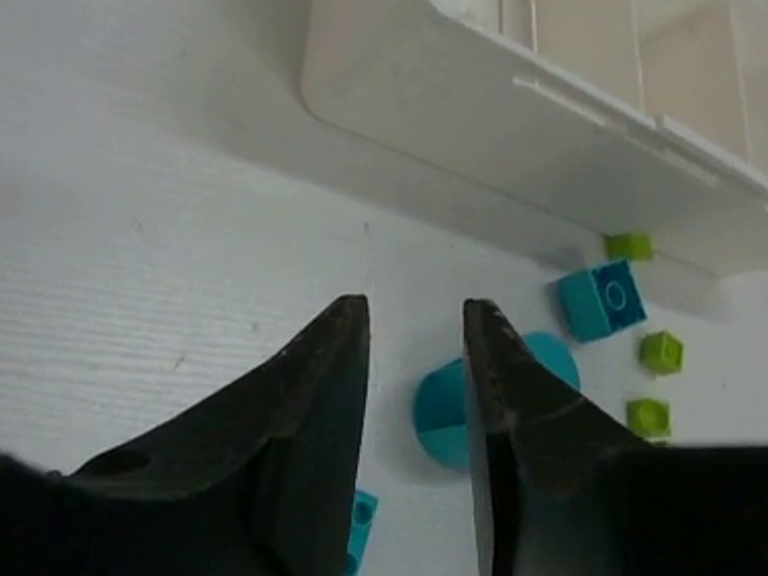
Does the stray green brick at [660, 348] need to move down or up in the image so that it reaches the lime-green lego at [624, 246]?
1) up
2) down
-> 1)
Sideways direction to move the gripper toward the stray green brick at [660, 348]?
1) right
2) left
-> 1)
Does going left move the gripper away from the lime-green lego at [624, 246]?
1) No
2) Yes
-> 2)
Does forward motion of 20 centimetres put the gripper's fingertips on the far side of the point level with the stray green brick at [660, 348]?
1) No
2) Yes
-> 2)
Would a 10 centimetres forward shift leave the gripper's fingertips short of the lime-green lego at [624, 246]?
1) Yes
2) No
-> 1)
